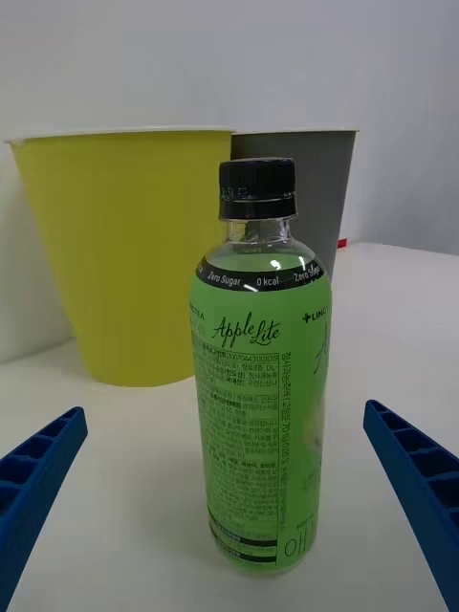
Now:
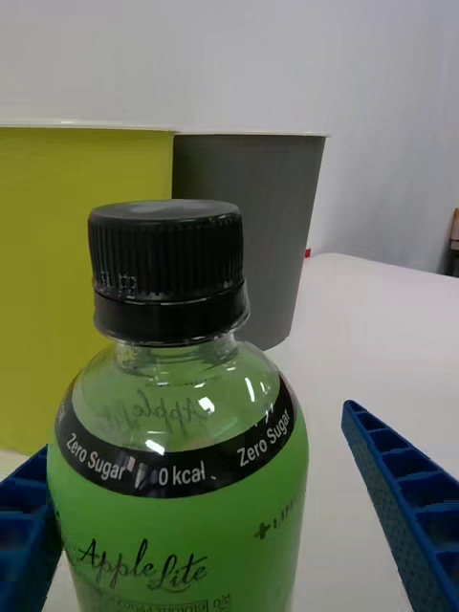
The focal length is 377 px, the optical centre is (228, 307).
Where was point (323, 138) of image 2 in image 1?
[354, 132]
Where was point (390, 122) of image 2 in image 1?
[422, 118]
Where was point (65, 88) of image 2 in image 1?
[141, 101]
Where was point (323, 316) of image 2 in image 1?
[356, 292]
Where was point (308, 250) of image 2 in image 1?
[344, 239]
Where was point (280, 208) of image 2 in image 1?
[317, 192]
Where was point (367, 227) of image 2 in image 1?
[400, 218]
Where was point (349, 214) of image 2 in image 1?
[382, 206]
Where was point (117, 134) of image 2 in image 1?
[199, 132]
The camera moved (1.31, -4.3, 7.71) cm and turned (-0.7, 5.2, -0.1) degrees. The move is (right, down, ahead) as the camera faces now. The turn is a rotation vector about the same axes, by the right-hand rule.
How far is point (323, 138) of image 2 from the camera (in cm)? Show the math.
In image 1: (354, 132)
Lens distortion: small
With the camera's turn undone = (354, 132) rotated by (0.7, -5.2, 0.1) degrees = (318, 131)
Disparity in y = 131 − 138 = -7 px, too small to triangulate
Depth ≈ 36.7 cm
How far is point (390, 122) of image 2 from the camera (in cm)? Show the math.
In image 1: (422, 118)
Lens distortion: small
With the camera's turn undone = (422, 118) rotated by (0.7, -5.2, 0.1) degrees = (382, 120)
Disparity in x = 382 − 390 = -8 px, too small to triangulate
Depth ≈ 88.3 cm
